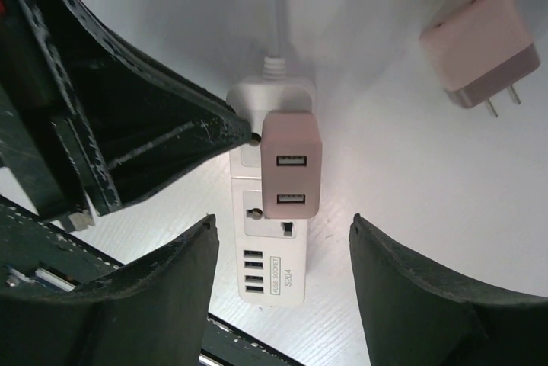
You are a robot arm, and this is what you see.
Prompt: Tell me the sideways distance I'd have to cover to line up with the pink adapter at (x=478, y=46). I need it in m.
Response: To line the gripper up with the pink adapter at (x=478, y=46), it needs to move 0.096 m right.

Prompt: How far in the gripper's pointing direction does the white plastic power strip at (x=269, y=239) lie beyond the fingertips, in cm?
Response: Counting only the direction the gripper points, the white plastic power strip at (x=269, y=239) is ahead of the jaw tips by 2.6 cm.

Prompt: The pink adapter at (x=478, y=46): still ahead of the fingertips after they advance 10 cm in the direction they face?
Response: no

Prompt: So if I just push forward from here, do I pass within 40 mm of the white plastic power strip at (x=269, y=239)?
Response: no

